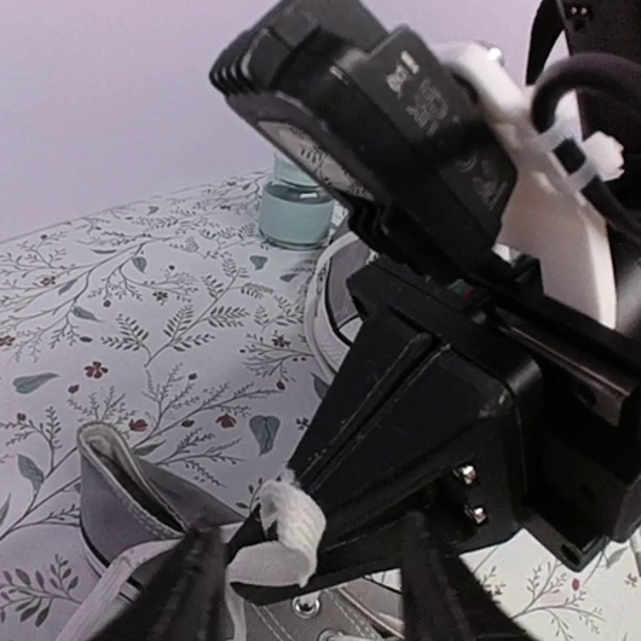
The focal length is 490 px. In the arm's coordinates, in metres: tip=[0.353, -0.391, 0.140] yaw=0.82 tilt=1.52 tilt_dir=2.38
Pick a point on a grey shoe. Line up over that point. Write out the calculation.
Grey shoe: pixel (137, 504)
Going straight down, the gripper lands at: (313, 538)
Offset right in the image ≈ -0.056 m
Offset up in the image ≈ 0.051 m
Image right, in the arm's axes = (cos(yaw), sin(yaw)) = (cos(0.82), sin(0.82)) = (0.682, 0.731)
Image up, in the arm's axes = (-sin(yaw), cos(yaw)) = (-0.731, 0.682)
Move = offset right × image right + offset up × image up = -0.056 × (0.682, 0.731) + 0.051 × (-0.731, 0.682) = (-0.075, -0.006) m
Goal = tip + move = (0.353, -0.391) + (-0.075, -0.006) = (0.278, -0.397) m
Distance to move = √((-0.075)² + (-0.006)²) = 0.075 m
Lined up before the move (within 0.02 m)? 0.075 ≥ 0.02, so no
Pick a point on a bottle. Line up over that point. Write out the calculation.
Bottle: pixel (295, 207)
Going straight down, the gripper lands at: (313, 538)
Offset right in the image ≈ -0.005 m
Offset up in the image ≈ 0.421 m
Image right, in the arm's axes = (cos(yaw), sin(yaw)) = (cos(0.82), sin(0.82)) = (0.682, 0.731)
Image up, in the arm's axes = (-sin(yaw), cos(yaw)) = (-0.731, 0.682)
Move = offset right × image right + offset up × image up = -0.005 × (0.682, 0.731) + 0.421 × (-0.731, 0.682) = (-0.311, 0.283) m
Goal = tip + move = (0.353, -0.391) + (-0.311, 0.283) = (0.042, -0.108) m
Distance to move = √((-0.311)² + 0.283²) = 0.420 m
Lined up before the move (within 0.02 m)? 0.420 ≥ 0.02, so no
